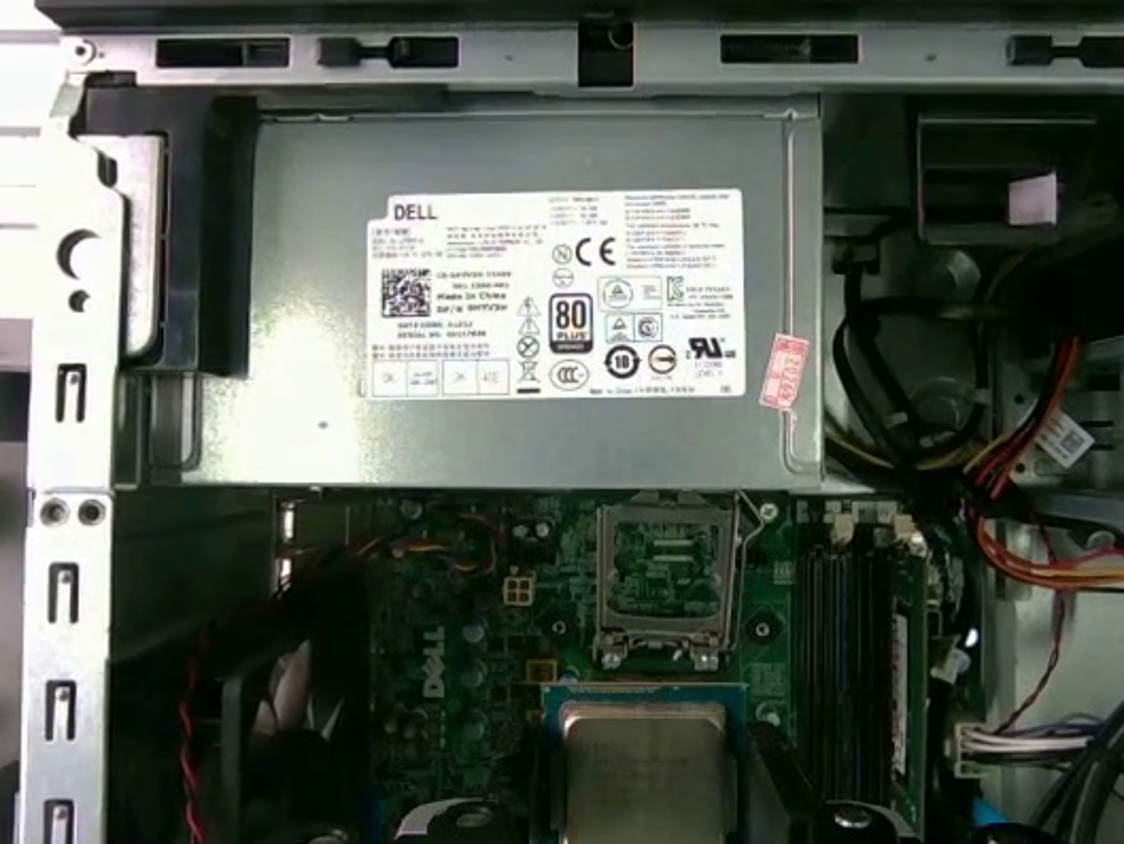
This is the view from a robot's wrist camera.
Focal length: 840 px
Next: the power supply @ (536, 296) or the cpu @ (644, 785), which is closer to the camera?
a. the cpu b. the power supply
a
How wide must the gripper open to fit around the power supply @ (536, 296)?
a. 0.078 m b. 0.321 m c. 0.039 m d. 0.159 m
a
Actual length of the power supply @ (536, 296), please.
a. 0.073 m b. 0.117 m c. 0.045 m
b
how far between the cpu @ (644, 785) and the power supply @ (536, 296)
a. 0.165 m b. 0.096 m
b
